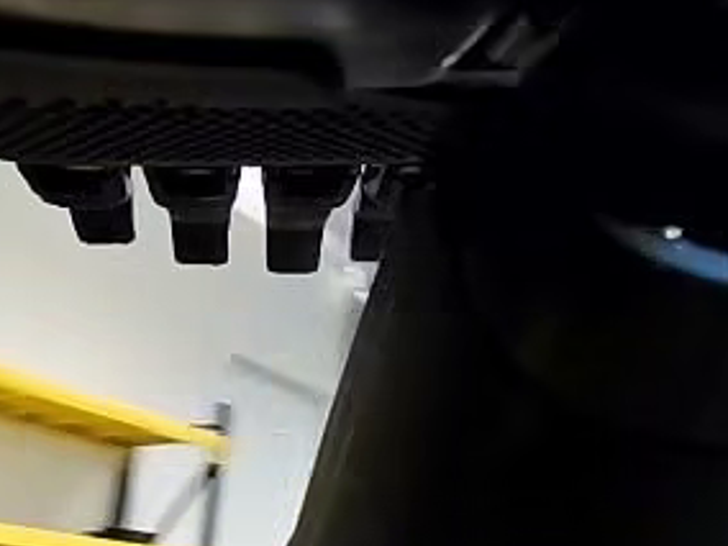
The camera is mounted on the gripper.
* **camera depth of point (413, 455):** 7.5 centimetres
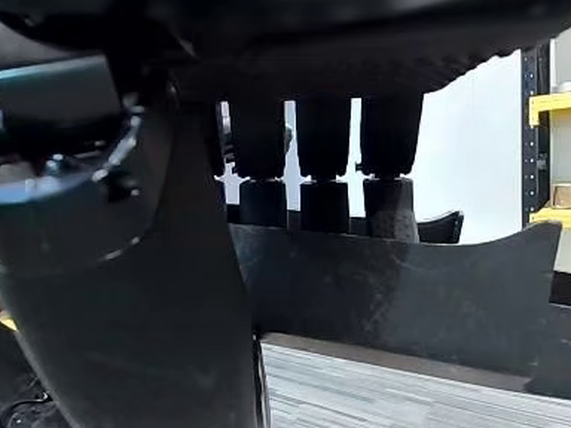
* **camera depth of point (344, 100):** 10.2 centimetres
